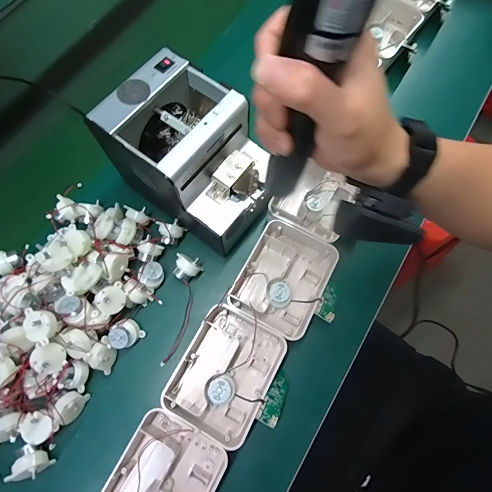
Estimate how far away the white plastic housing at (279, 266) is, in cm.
40.4
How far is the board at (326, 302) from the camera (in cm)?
39.1
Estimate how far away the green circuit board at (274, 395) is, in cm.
35.8
